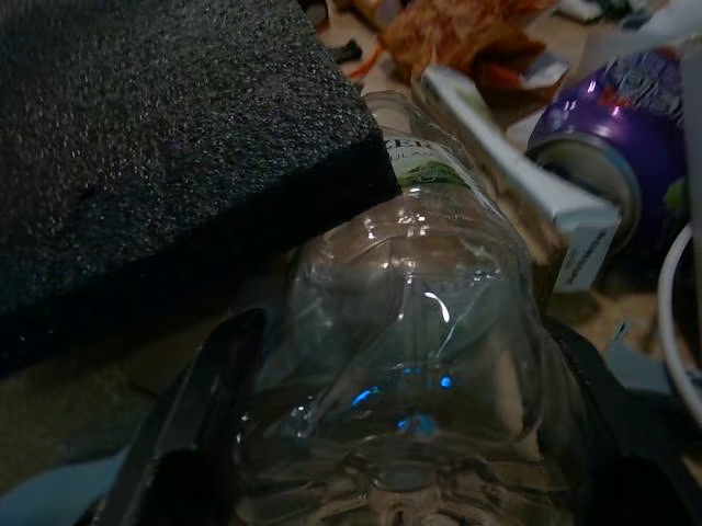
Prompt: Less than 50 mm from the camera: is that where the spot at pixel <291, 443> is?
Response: No.

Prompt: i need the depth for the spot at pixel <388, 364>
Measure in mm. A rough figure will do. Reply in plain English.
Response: From the lens, the spot at pixel <388, 364> is about 79 mm away.

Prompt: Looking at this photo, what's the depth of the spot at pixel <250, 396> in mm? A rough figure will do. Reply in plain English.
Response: From the viewpoint of this photo, the spot at pixel <250, 396> is 82 mm away.

